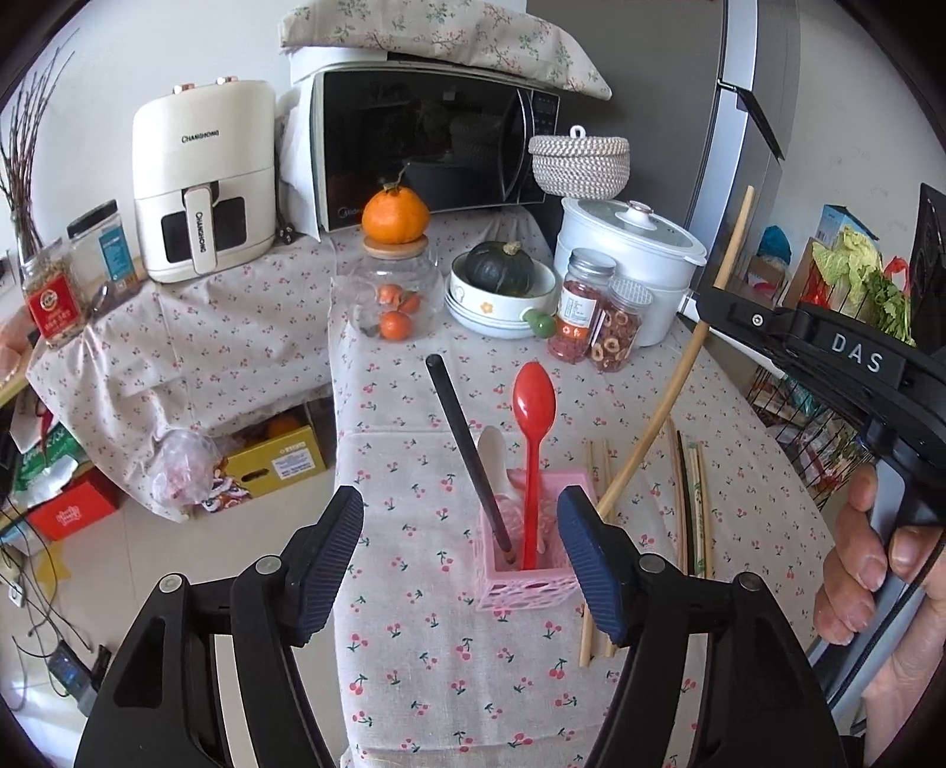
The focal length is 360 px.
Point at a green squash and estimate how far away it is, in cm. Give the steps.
Location: (503, 290)
Opposite edges: (464, 267), (533, 269)
Size in pixels = sqrt((533 - 464)**2 + (269 - 267)**2) = 69 px
Actual size ~ 9.5 cm
Depth = focal length * actual size / size in pixels = 360 * 9.5 / 69 = 49.6 cm
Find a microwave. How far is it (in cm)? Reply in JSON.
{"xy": [437, 147], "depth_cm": 47.0}
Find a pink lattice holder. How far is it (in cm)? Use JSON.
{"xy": [532, 581], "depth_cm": 19.8}
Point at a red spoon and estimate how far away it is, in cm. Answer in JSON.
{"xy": [532, 426], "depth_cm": 21.7}
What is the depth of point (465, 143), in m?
0.49
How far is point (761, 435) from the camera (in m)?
0.41
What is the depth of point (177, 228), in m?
0.34
